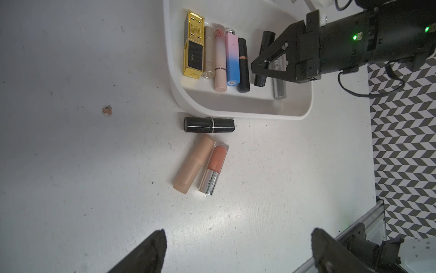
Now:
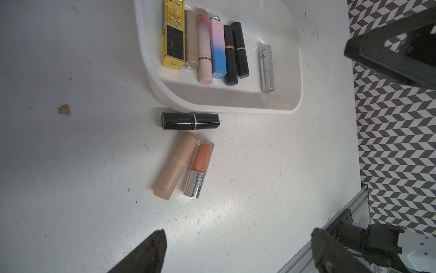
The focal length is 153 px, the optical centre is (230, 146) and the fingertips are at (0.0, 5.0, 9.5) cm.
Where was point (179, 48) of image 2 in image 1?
[199, 60]
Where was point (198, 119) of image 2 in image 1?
[215, 123]
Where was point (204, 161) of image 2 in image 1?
[219, 161]
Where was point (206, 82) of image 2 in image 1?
[221, 89]
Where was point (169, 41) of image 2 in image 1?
[190, 54]
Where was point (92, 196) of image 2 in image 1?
[122, 185]
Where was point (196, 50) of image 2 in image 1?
[213, 62]
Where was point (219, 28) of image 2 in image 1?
[234, 41]
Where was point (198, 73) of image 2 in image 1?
[214, 82]
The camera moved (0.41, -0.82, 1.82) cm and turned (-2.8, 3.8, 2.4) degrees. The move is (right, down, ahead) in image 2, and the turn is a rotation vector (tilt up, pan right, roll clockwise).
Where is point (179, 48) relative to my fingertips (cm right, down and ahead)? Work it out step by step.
In image 1: (199, 60)
Lens distortion: small
Without the rotation = (199, 60) rotated by (2.8, -3.8, -2.4) degrees = (183, 50)
Shift in x = 183 − 179 = 4 px, too small to triangulate
Depth ≈ 19.7 cm
Right of the camera ≈ -6.6 cm
Down from the camera ≈ -11.8 cm
Offset = (right, down, depth) − fingertips = (-6.6, -11.8, 19.7) − (0.0, 5.0, 9.5) = (-6.6, -16.8, 10.2) cm
Between the fingers? no
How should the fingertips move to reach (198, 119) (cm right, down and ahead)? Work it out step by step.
In image 1: (215, 123)
Lens distortion: small
Without the rotation = (215, 123) rotated by (2.8, -3.8, -2.4) degrees = (203, 116)
Shift in x = 203 − 198 = 5 px, too small to triangulate
Depth ≈ 20.9 cm
Right of the camera ≈ -4.5 cm
Down from the camera ≈ -3.4 cm
Offset = (right, down, depth) − fingertips = (-4.5, -3.4, 20.9) − (0.0, 5.0, 9.5) = (-4.5, -8.4, 11.4) cm
Between the fingers? no
